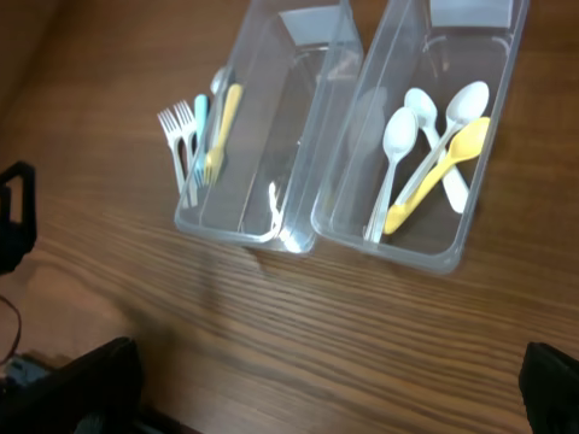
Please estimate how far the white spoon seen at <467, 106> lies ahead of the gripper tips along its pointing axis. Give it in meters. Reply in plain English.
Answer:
Roughly 0.361 meters.
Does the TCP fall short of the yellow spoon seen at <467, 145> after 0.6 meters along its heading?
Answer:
no
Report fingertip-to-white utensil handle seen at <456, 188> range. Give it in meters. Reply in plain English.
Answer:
It measures 0.336 meters.
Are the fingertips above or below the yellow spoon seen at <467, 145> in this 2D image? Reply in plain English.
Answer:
In the 2D image, the fingertips are below the yellow spoon seen at <467, 145>.
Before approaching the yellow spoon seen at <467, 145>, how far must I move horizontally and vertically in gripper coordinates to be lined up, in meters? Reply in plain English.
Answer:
Go 0.140 meters right and 0.030 meters down.
